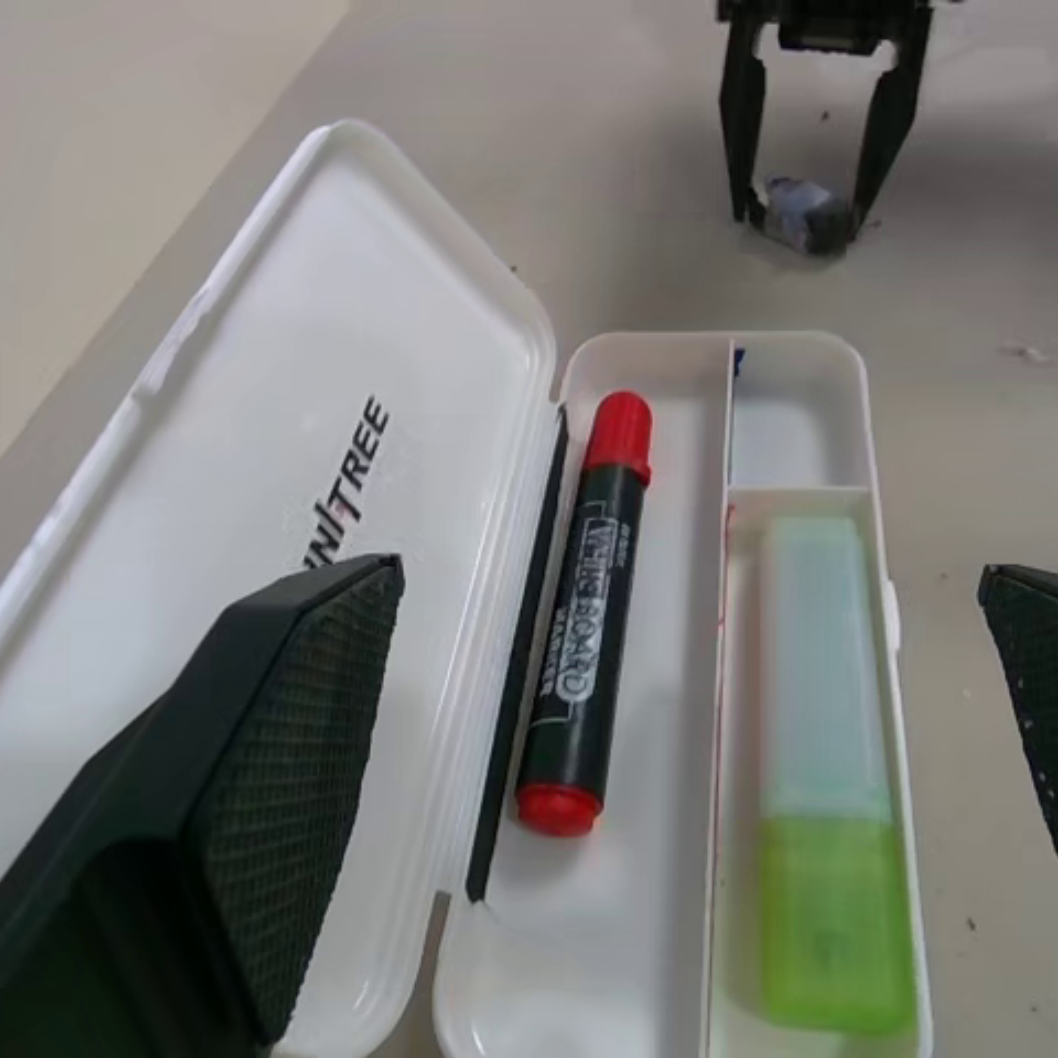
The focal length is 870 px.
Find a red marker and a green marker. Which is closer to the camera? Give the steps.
Red marker: at (563, 770), depth ≈ 17.4 cm
Green marker: at (838, 964), depth ≈ 14.8 cm
Depths: 14.8 < 17.4
Closer to the camera: green marker
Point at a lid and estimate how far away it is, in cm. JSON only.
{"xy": [338, 402], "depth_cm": 18.7}
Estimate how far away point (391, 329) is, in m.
0.21
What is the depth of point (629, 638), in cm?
20.7
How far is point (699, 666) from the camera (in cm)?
19.9
